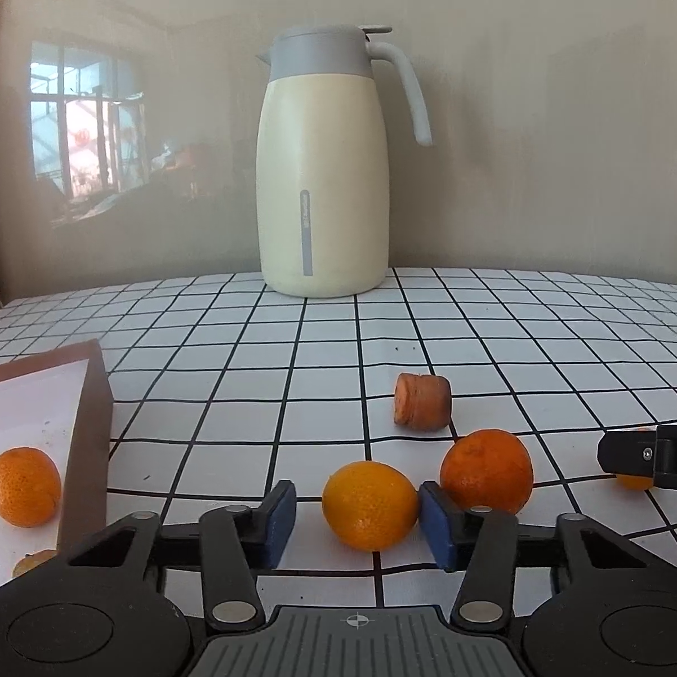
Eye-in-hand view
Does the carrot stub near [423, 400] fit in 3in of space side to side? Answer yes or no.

Yes.

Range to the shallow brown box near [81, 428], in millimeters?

157

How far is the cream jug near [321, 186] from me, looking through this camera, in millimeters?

336

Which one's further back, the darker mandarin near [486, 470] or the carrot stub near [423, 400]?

carrot stub

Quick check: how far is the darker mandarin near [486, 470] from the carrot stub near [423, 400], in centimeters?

6.2

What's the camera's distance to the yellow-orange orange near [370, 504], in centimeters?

13.5

